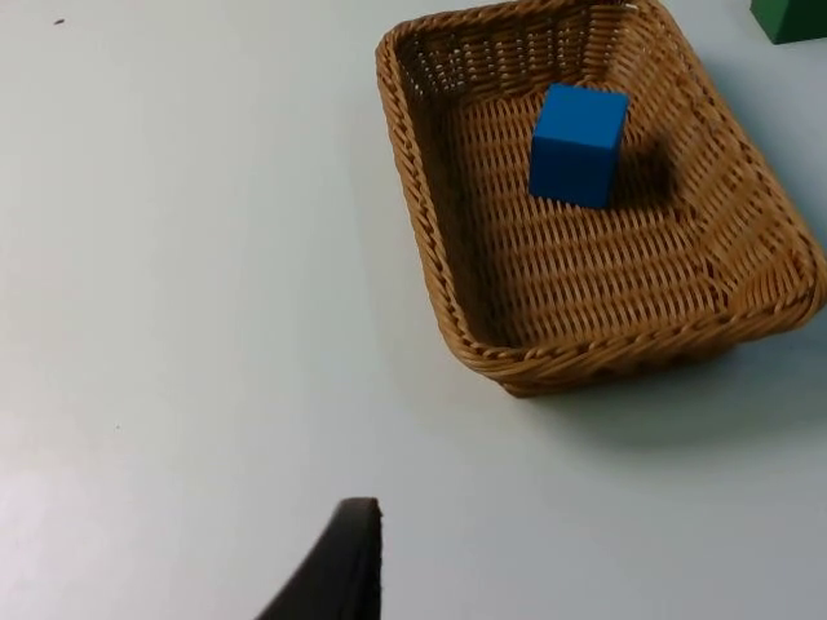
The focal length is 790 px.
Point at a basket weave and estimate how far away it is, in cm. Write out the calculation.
Position in the image: (558, 296)
Edges: (413, 225), (749, 140)
Size in the image = sqrt((749 - 413)**2 + (225 - 140)**2) = 347 px
Actual size ~ 19.7 cm
Distance = focal length * actual size / size in the image = 790 * 19.7 / 347 = 44.9 cm
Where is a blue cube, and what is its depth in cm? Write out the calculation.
Position in the image: (578, 132)
Edges: (564, 201), (587, 88)
Size in the image = sqrt((587 - 564)**2 + (201 - 88)**2) = 115 px
Actual size ~ 6.9 cm
Distance = focal length * actual size / size in the image = 790 * 6.9 / 115 = 47.4 cm
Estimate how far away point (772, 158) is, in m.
0.538
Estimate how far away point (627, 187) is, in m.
0.515
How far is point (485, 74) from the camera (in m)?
0.569
